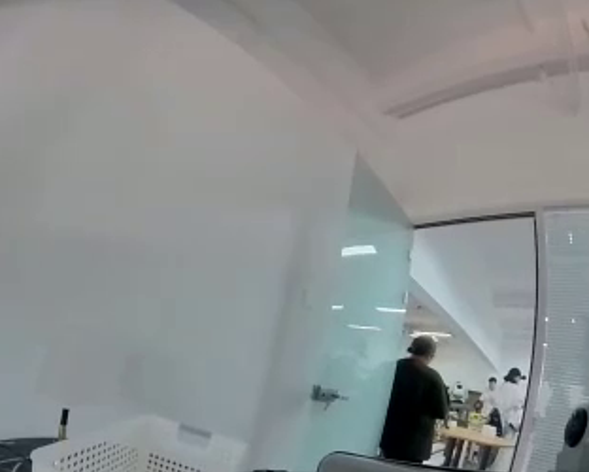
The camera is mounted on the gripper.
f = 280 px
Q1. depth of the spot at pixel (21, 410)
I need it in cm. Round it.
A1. Maybe 51 cm.

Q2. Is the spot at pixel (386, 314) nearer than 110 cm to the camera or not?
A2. No

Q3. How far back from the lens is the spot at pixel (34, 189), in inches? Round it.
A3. 28 in, roughly.

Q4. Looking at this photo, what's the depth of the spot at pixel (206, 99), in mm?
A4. I'd estimate 1216 mm.

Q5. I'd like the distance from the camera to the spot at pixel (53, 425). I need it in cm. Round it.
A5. It's 56 cm away.

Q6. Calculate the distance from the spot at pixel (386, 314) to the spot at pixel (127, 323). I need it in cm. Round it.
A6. It's about 151 cm.

